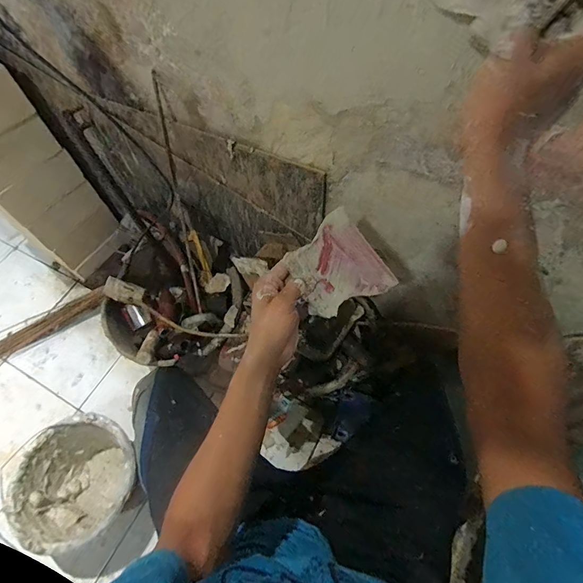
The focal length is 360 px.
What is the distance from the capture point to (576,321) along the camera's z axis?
2.030 ft

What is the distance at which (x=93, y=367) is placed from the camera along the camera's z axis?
1023 millimetres

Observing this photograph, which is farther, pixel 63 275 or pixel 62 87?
pixel 63 275

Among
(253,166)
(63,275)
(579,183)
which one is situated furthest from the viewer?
(63,275)

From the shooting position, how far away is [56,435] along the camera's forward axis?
80.3 cm

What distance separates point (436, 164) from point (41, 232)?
0.988 m

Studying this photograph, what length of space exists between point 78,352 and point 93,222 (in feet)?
1.254

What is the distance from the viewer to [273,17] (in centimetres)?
44.5

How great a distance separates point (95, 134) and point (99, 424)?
631 mm

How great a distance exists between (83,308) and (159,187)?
48.6 cm

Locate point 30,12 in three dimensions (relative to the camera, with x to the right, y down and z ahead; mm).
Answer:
(-458, -490, 635)

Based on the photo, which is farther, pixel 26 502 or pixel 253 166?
pixel 26 502

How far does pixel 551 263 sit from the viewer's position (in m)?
0.542

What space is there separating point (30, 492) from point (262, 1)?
989 millimetres

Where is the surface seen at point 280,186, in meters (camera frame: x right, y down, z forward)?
(-0.021, -0.193, 0.668)

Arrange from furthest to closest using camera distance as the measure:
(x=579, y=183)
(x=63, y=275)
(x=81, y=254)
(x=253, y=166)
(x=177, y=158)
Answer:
(x=63, y=275) > (x=81, y=254) > (x=177, y=158) > (x=253, y=166) > (x=579, y=183)

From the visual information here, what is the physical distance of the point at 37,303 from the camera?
1153 mm

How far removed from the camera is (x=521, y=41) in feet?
0.893

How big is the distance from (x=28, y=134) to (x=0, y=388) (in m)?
0.697

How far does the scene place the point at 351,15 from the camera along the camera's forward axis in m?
0.404

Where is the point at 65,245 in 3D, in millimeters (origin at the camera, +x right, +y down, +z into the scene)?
(-650, -131, 1038)

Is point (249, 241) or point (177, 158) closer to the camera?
point (177, 158)

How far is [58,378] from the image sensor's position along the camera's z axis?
1.036 metres
